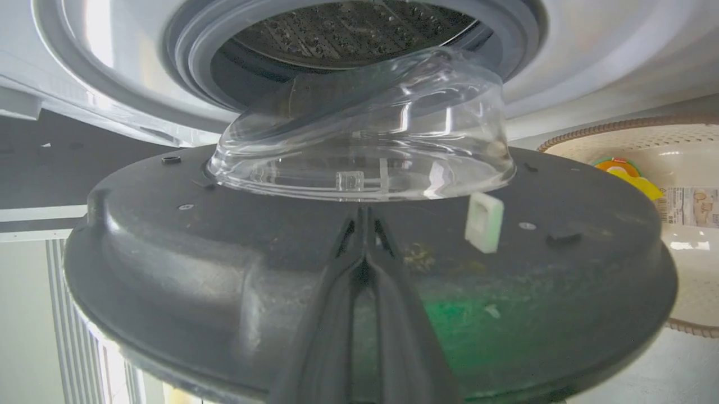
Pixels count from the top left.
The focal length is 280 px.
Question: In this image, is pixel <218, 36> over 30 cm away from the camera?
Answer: Nope

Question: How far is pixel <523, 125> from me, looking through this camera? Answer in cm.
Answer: I'd estimate 43.5 cm.

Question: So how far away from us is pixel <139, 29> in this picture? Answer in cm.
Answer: About 17.2 cm.

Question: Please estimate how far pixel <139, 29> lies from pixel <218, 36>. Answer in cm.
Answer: 5.1 cm

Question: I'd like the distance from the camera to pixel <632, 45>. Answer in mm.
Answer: 202 mm or so.

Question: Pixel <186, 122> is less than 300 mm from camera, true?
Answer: Nope

